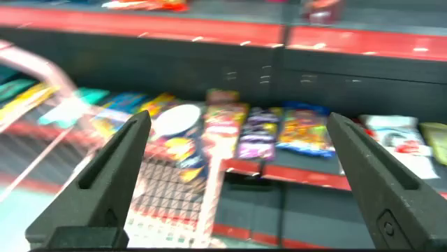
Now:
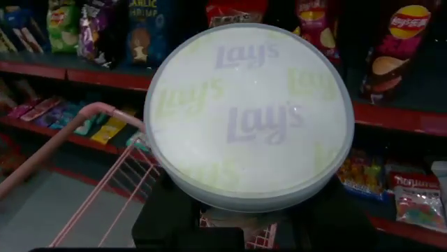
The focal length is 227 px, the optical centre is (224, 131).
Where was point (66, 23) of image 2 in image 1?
out of view
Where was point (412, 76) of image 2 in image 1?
[347, 10]
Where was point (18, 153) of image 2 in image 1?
out of view
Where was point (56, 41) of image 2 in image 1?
out of view
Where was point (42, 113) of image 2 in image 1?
out of view
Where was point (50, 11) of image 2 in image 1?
out of view
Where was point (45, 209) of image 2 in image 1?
out of view
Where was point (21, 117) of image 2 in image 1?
out of view
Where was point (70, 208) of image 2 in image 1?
out of view
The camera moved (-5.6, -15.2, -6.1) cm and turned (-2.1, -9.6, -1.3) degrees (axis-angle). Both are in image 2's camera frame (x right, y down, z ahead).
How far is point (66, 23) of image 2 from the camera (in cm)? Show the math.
Same point in image 1: out of view, so can't triangulate
Depth by eye ≈ 77.1 cm
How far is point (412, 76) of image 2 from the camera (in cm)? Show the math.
Same point in image 1: (347, 10)
Lens distortion: small
Corrected for the turn = (347, 10) rotated by (2.1, 9.6, 1.3) degrees = (409, -13)
Shift in y = -13 − 76 = -89 px
Pixels from centre = -13 − 131 = -144 px
Depth = (focal length × move down − pixels from centre × move ahead) ÷ shift = (227 × (-15.2) − (-144) × (-6.1)) ÷ (-89) = (-3450.4 − 878.4) ÷ (-89) = -4328.8 ÷ (-89) = 48.6 cm
